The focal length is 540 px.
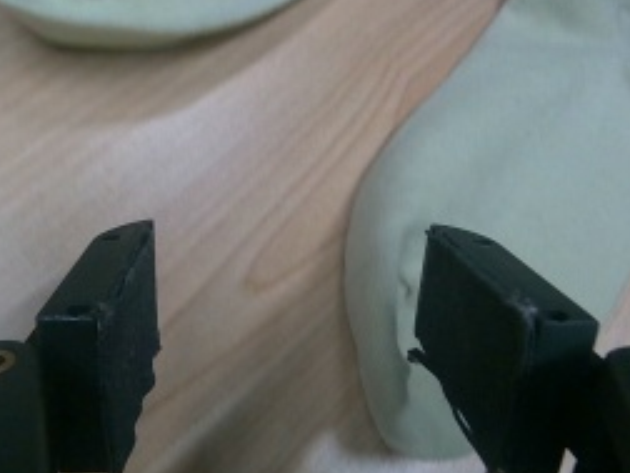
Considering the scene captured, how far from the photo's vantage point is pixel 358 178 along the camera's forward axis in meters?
0.147

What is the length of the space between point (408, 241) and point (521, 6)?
10.5 centimetres

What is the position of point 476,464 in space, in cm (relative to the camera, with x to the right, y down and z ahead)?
(3.5, 5.1, 12.5)

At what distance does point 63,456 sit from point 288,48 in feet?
0.409

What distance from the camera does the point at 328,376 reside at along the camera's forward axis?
123 mm

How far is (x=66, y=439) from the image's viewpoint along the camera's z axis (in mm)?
69

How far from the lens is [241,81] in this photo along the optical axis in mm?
148

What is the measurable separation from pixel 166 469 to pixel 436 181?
3.77 inches

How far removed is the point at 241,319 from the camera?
4.82 inches

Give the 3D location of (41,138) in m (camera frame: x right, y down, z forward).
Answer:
(-0.067, -0.024, 0.125)

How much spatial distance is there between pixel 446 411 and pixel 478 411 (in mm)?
37

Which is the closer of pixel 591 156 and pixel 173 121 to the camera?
pixel 173 121

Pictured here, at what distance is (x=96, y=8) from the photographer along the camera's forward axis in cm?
14.4

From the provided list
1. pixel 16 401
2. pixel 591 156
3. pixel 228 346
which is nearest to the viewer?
pixel 16 401

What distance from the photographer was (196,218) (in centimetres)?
12.9

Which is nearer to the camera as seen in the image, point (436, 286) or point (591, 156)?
point (436, 286)

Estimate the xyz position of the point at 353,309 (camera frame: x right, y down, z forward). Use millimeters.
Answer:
(9, 17, 130)

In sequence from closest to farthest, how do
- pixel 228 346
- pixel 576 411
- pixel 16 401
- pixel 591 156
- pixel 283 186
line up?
pixel 16 401, pixel 576 411, pixel 228 346, pixel 283 186, pixel 591 156

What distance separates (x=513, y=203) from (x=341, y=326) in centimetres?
6.2

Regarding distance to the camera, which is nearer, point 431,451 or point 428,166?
point 431,451

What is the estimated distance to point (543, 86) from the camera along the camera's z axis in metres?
0.178

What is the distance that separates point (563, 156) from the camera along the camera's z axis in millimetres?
168
